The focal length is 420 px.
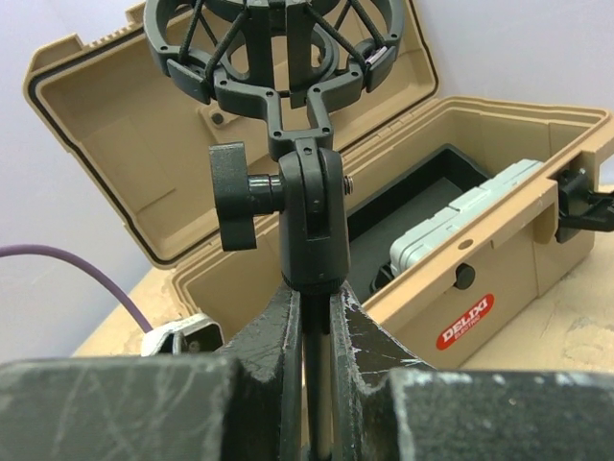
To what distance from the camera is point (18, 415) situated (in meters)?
0.033

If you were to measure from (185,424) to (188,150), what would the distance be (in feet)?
1.594

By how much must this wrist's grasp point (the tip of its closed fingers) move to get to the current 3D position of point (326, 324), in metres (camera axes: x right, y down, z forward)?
(0.002, -0.006, -0.050)

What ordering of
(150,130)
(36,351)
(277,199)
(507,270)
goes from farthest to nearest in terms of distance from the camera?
1. (36,351)
2. (150,130)
3. (507,270)
4. (277,199)

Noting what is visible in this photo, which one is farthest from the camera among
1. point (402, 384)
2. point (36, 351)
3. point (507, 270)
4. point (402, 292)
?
point (36, 351)

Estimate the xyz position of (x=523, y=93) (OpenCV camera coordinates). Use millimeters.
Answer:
(297, -187, 561)

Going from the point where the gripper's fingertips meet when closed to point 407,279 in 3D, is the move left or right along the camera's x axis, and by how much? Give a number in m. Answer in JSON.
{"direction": "right", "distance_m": 0.076}

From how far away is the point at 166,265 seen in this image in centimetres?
47.3

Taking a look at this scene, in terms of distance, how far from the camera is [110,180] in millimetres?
445

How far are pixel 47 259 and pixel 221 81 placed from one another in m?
0.800

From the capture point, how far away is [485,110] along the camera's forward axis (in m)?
0.515

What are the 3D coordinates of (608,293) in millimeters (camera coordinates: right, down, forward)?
(326, 68, 435)

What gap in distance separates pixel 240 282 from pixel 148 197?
5.61 inches

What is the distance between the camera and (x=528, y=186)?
357 millimetres

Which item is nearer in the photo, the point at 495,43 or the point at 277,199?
the point at 277,199

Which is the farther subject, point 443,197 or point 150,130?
point 443,197

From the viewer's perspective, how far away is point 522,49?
52.7 cm

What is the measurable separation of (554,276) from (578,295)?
32 millimetres

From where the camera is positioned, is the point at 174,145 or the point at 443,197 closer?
the point at 174,145

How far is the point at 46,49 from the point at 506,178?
453 millimetres

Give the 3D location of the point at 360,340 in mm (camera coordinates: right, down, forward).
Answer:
(11, 23, 88)

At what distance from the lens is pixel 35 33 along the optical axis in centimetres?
78.8

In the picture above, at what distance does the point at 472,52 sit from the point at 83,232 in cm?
76.9

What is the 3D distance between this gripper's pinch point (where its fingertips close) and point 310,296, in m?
0.031

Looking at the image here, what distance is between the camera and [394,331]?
31.1 centimetres

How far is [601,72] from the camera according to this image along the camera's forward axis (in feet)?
1.670

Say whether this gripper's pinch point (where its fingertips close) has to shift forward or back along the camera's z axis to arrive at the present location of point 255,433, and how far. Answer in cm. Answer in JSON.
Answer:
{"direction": "back", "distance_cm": 10.8}
